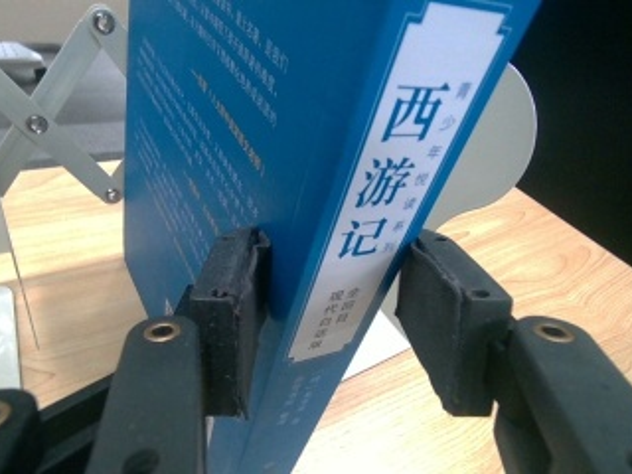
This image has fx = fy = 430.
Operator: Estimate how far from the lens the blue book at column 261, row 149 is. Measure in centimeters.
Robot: About 9.0 cm.
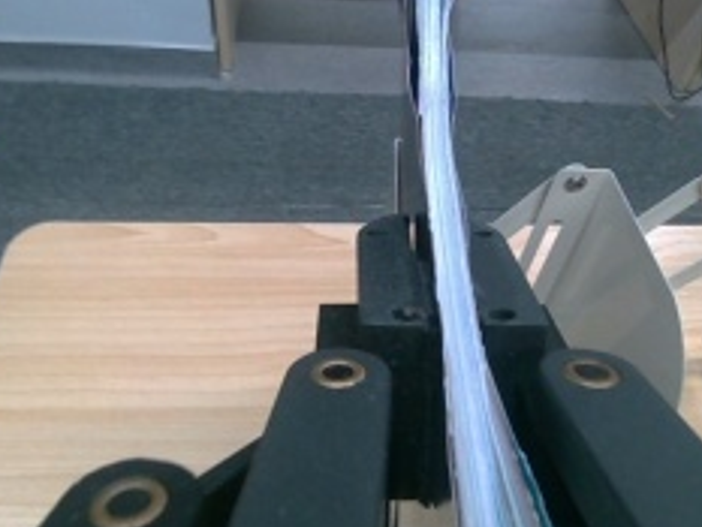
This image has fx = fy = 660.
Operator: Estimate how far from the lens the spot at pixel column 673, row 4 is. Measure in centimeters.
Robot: About 159.9 cm.
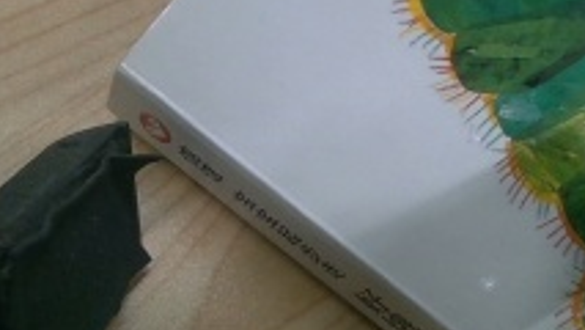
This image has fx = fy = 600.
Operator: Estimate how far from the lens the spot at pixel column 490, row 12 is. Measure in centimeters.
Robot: About 9.8 cm.
